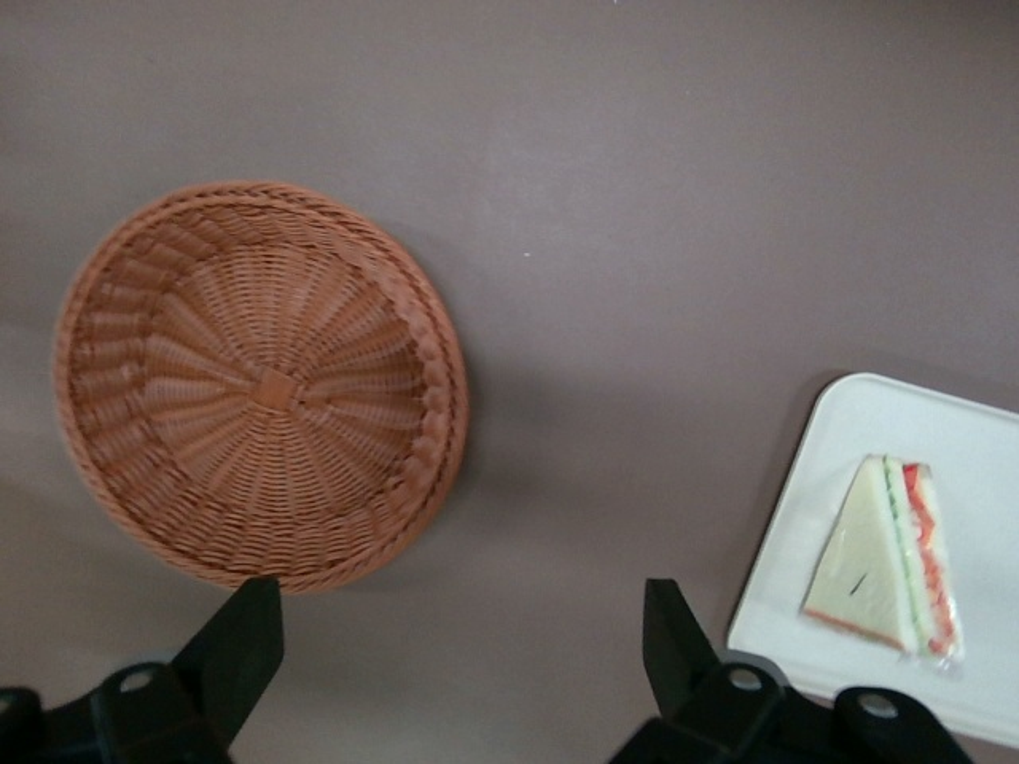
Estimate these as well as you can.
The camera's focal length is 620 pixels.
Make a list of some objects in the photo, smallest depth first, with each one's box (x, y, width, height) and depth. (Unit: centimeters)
- sandwich: [802, 455, 160, 206], 42.4 cm
- round wicker basket: [56, 181, 412, 411], 46.8 cm
- white tray: [729, 374, 290, 372], 47.3 cm

